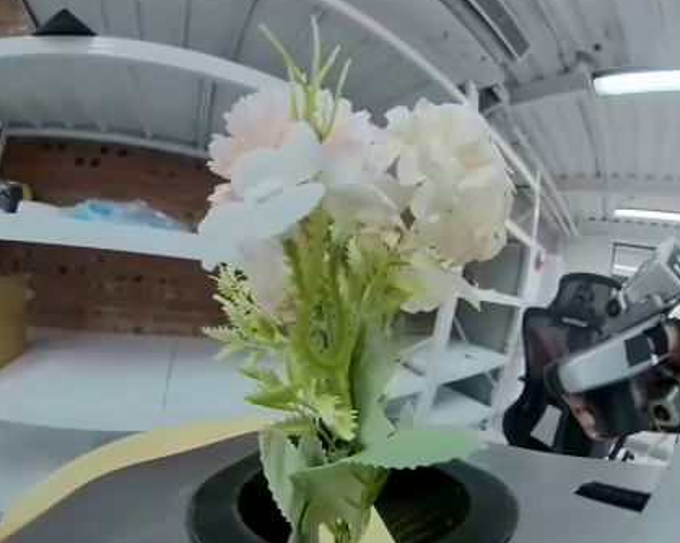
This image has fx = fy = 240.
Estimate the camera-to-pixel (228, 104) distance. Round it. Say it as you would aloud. sixty-four centimetres
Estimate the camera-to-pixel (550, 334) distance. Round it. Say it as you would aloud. seventy-seven centimetres
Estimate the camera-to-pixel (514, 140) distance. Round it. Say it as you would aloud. one hundred eighty-nine centimetres
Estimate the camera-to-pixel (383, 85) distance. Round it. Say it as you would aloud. ninety-eight centimetres
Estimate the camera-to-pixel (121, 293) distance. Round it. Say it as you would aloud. eighty-six centimetres
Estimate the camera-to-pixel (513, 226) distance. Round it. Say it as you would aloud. one hundred twenty-five centimetres
